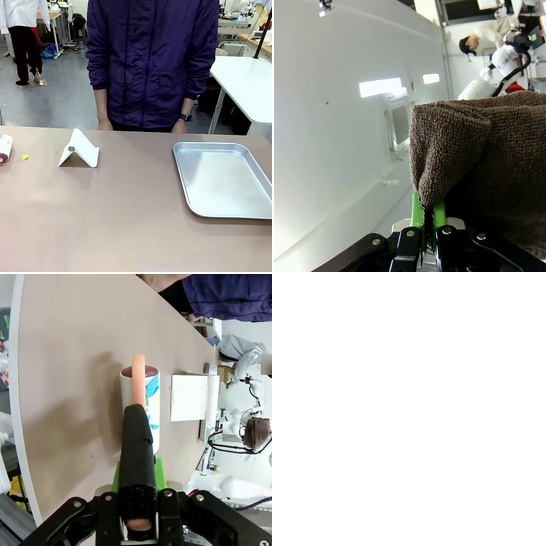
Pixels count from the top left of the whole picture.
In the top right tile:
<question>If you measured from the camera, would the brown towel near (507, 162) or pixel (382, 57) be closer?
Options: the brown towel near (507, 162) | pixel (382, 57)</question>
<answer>the brown towel near (507, 162)</answer>
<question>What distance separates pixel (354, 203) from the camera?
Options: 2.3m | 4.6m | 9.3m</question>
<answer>2.3m</answer>
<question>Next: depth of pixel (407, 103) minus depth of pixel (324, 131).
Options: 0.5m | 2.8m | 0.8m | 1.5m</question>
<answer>1.5m</answer>
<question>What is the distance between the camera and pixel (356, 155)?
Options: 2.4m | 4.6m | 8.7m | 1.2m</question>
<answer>2.4m</answer>
